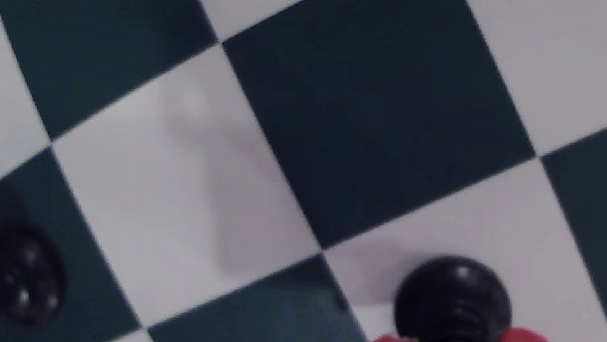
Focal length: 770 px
**Question:** Distance of the point at (308, 211) from the lens?
[A] 118 mm
[B] 1031 mm
[C] 500 mm
[D] 243 mm
**Answer:** [A] 118 mm

**Question:** How far away does the point at (606, 217) sit from the point where this was shot?
[A] 108 mm
[B] 159 mm
**Answer:** [A] 108 mm

**Question:** Tell me the distance from the viewpoint to the point at (348, 191).
[A] 549 mm
[B] 53 mm
[C] 116 mm
[D] 252 mm
**Answer:** [C] 116 mm

**Question:** Determine the distance from the point at (398, 80) to the point at (106, 72).
[A] 92 mm
[B] 13 mm
[C] 25 mm
[D] 48 mm
**Answer:** [D] 48 mm

**Question:** How far from the camera would you say the point at (469, 129) is?
[A] 13 mm
[B] 54 mm
[C] 110 mm
[D] 27 mm
**Answer:** [C] 110 mm

**Question:** How far off is the point at (398, 80) from whoever took this picture?
[A] 110 mm
[B] 59 mm
**Answer:** [A] 110 mm

**Question:** Tell me the distance between the camera and the point at (440, 4).
[A] 74 mm
[B] 107 mm
**Answer:** [B] 107 mm

**Question:** What depth does the camera see the point at (106, 72) at?
[A] 511 mm
[B] 247 mm
[C] 120 mm
[D] 58 mm
**Answer:** [C] 120 mm

